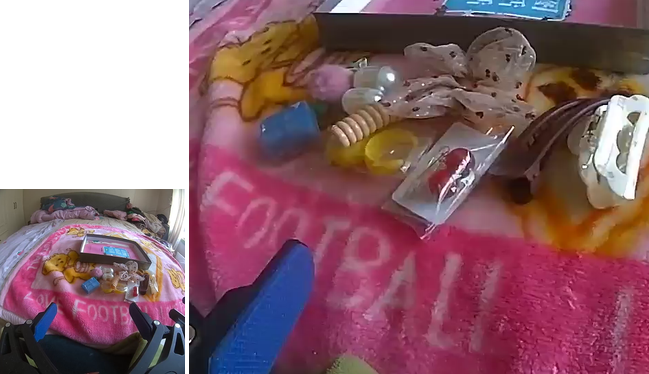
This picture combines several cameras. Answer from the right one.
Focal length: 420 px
Between the point at <299, 169> and the white clip near <613, 151>, the one that lies farther from the camera is the point at <299, 169>.
In this photo, of the point at <381, 364> and the point at <538, 125>, the one closer to the camera is the point at <381, 364>.
The Euclidean distance from the point at <534, 211> to the point at <381, 364> measures 122 millimeters.
The point at <299, 169> and the white clip near <613, 151> are 213 millimeters apart.
Between the point at <225, 266> and the point at <465, 4>, the one that lies farther from the camera is the point at <465, 4>.
